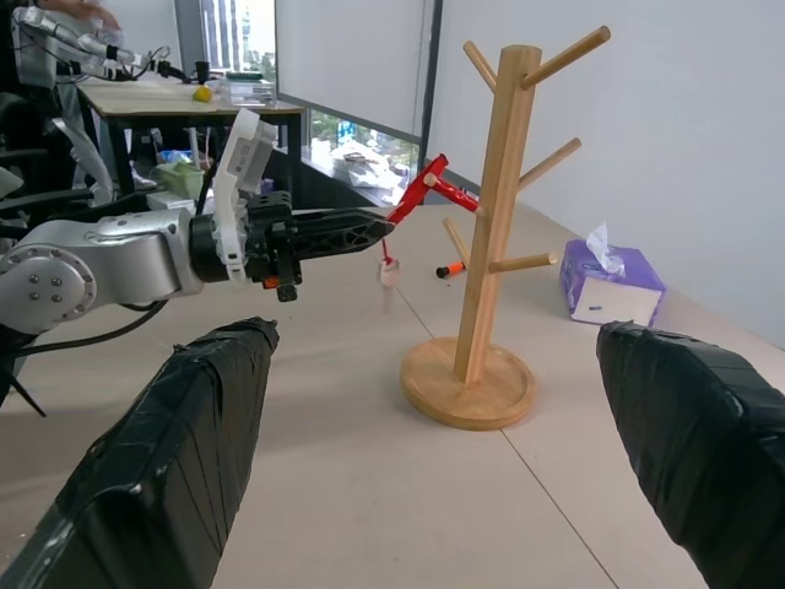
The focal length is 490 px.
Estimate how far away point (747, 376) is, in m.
0.069
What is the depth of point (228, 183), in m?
0.311
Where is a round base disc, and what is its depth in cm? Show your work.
Location: (492, 404)
Edge pixels: (401, 371), (533, 398)
Size in the image = √((533 - 401)² + (398 - 371)²) = 135 px
True size ≈ 12.0 cm
Distance = focal length × true size / size in the image = 490 × 12.0 / 135 = 43.6 cm
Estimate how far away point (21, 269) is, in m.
0.286
